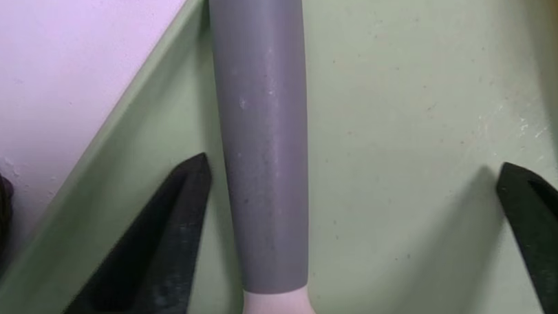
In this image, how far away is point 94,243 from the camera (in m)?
0.131

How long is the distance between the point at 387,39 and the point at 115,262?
93 mm

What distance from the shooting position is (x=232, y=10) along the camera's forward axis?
4.44 inches

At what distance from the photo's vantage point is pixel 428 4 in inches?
5.08

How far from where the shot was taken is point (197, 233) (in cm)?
11.1

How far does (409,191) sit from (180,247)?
0.067m

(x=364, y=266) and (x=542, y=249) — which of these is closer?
(x=542, y=249)

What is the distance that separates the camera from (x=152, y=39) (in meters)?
0.137

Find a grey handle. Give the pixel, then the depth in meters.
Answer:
(260, 135), 0.113 meters

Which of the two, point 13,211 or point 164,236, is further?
point 13,211

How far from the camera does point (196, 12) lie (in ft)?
0.412

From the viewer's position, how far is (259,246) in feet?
0.382

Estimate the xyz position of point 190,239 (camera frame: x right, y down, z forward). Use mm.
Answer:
(-20, 19, 105)

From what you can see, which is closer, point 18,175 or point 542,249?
point 542,249

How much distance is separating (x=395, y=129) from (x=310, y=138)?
2.5 centimetres

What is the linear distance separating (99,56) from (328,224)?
0.274 ft

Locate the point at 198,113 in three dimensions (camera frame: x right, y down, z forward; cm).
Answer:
(-2.3, -1.2, 13.2)

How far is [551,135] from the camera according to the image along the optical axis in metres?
0.124
